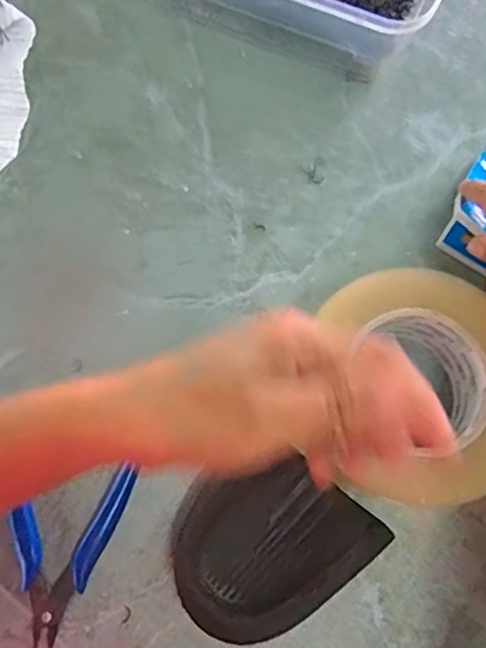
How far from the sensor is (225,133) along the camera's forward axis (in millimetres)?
433

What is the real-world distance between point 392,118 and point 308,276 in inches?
5.59

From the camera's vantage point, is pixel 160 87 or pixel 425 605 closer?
pixel 425 605

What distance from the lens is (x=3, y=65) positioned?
0.439m

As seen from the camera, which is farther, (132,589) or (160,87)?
(160,87)

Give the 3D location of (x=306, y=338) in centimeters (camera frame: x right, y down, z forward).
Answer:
(2.2, 0.5, 21.8)

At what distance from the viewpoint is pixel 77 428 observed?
0.221m

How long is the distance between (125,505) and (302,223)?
0.713 ft

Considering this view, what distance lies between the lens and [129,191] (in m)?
0.412

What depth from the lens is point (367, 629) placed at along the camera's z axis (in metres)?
0.351

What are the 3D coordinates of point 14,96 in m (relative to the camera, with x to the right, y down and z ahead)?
(-0.171, -0.170, 0.431)

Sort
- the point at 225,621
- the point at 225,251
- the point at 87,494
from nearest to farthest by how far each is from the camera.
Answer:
1. the point at 225,621
2. the point at 87,494
3. the point at 225,251

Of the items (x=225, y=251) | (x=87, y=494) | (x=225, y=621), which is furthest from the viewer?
(x=225, y=251)

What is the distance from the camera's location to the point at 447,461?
1.086ft

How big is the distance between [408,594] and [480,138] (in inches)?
12.28

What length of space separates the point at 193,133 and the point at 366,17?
13.8cm

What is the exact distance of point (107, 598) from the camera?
34.8cm

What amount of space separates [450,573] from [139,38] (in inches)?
16.75

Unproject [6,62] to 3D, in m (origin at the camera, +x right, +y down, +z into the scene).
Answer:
(-0.180, -0.200, 0.439)

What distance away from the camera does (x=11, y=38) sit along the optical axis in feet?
1.456

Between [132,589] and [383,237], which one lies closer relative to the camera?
[132,589]

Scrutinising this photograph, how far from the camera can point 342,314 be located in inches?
13.55

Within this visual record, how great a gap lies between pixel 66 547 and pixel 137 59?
0.348m
